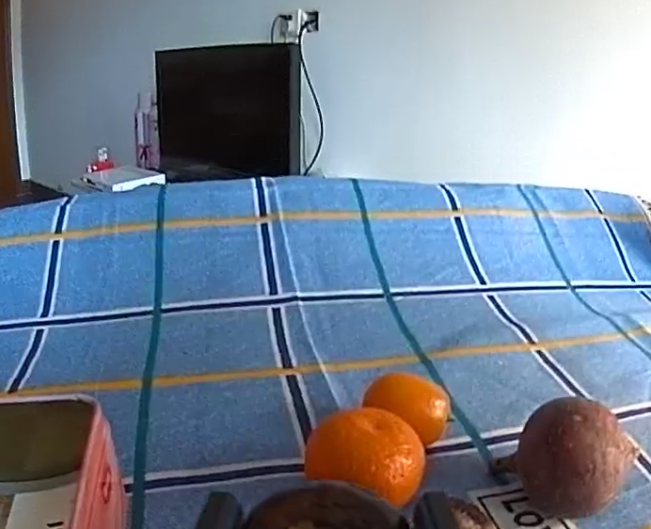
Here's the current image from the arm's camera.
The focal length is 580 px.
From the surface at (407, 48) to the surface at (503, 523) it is 58.8 inches.
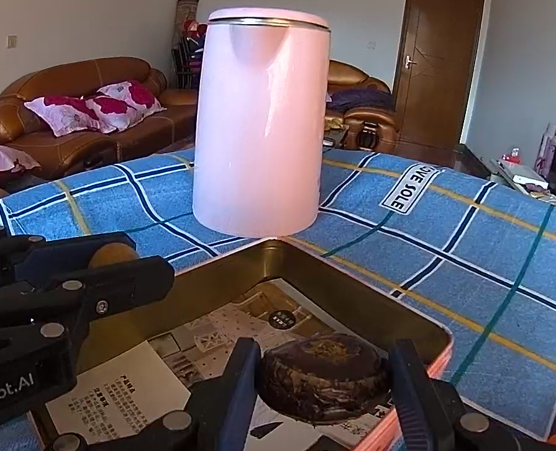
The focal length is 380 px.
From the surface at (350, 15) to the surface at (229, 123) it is 163.9 inches.
